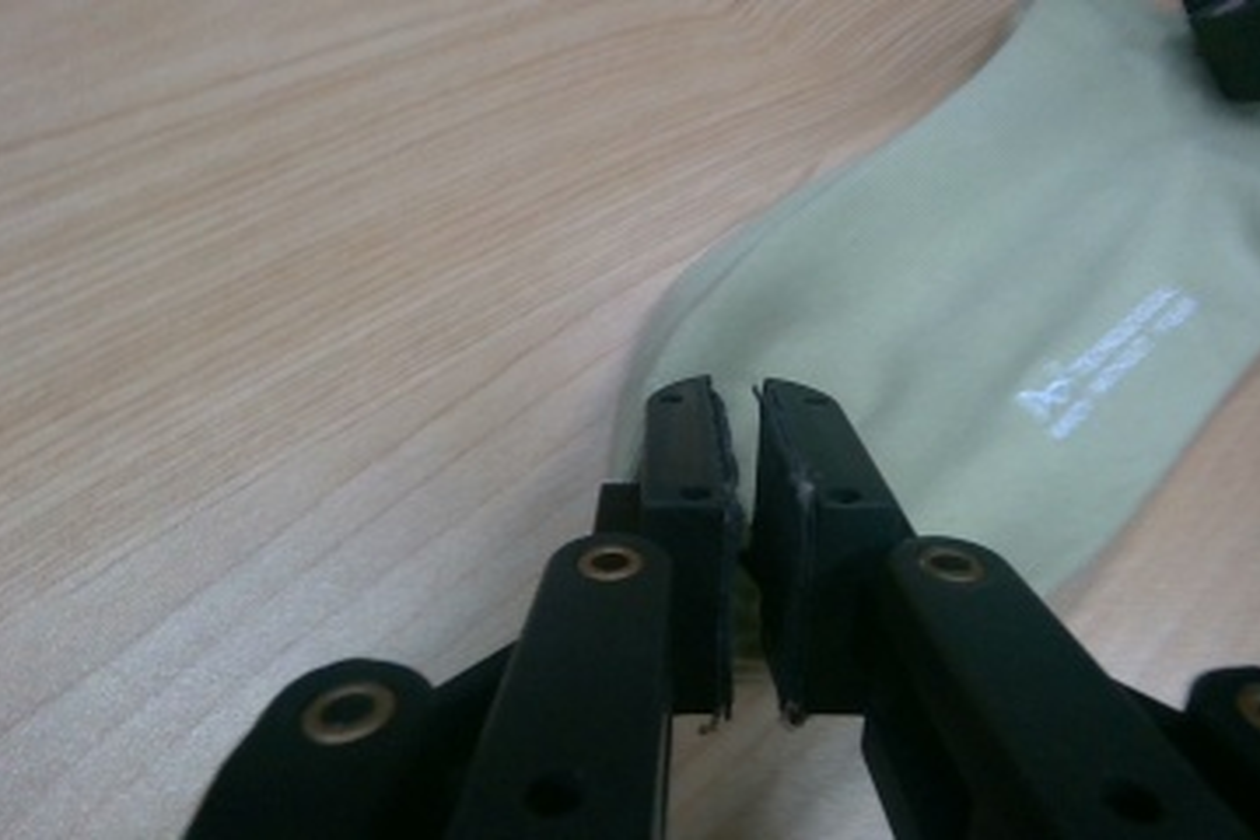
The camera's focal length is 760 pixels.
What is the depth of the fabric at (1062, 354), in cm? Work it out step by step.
Actual size: about 7.0 cm
Edge pixels: (880, 151), (1163, 466)
Size in pixels = sqrt((1163 - 880)^2 + (466 - 151)^2) = 423 px
Distance from the camera = focal length * actual size / size in pixels = 760 * 7.0 / 423 = 12.6 cm
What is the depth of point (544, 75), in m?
0.161
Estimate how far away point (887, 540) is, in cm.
7.4
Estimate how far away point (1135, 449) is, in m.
0.112
